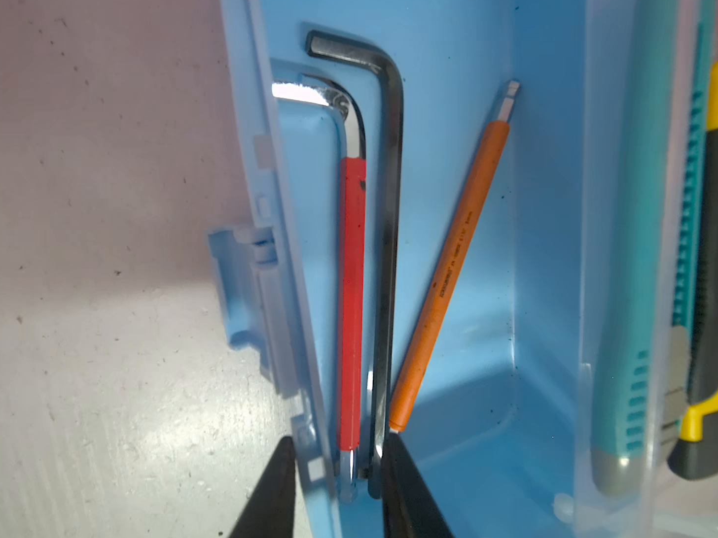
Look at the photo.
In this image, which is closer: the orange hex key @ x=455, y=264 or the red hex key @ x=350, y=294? the red hex key
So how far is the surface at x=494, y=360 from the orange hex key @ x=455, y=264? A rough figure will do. 0.07 meters
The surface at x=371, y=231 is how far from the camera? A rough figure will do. 0.16 meters
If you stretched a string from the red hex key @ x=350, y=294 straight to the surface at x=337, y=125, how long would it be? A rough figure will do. 0.07 meters
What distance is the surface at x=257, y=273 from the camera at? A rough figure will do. 0.08 meters
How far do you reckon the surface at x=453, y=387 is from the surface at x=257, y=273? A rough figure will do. 0.16 meters
